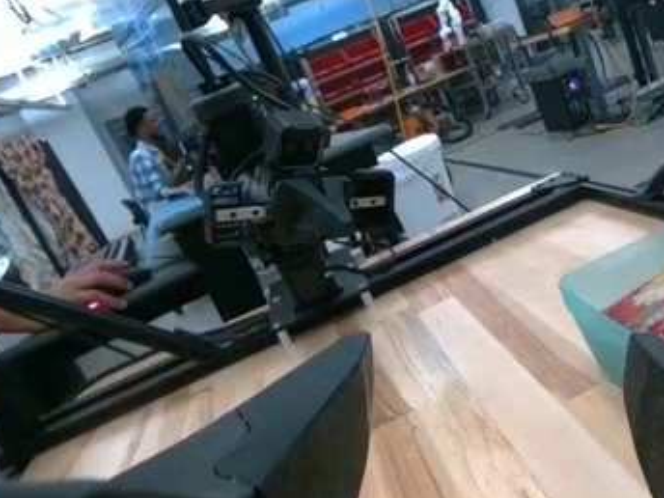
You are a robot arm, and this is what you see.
### Estimate how far the spot at pixel (307, 43) lies from the spot at pixel (246, 213) in the physical scene.
1) 5.01 m 2) 3.23 m
1

### Estimate how far the spot at pixel (290, 126) lies from the spot at pixel (547, 74) in the physical scene.
1) 9.46 m 2) 5.03 m
2

### Estimate how far the spot at pixel (346, 304) lies from the spot at pixel (585, 16) in the physical scene.
1) 5.08 m 2) 2.49 m 3) 10.34 m
1

